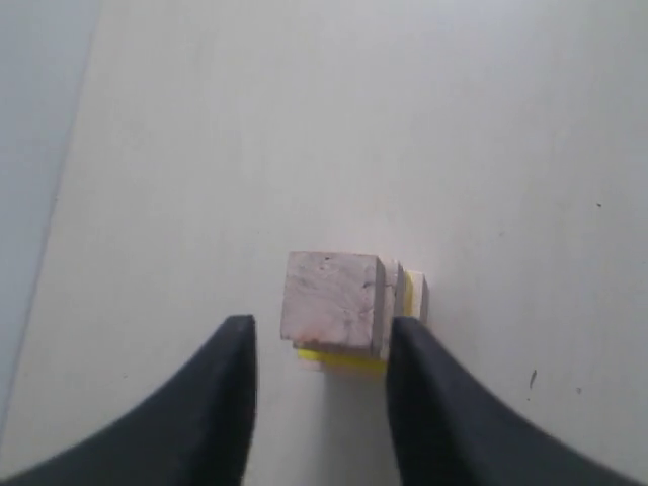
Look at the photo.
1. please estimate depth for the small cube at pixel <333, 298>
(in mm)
~208 millimeters.
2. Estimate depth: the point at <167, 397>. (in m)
~0.081 meters.
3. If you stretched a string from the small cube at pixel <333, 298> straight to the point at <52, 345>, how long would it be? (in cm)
~40.4 centimeters.
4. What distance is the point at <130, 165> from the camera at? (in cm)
~52.3 centimeters.
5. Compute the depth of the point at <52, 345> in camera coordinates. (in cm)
~49.5 centimeters.
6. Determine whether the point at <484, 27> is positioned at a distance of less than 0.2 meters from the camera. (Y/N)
N.
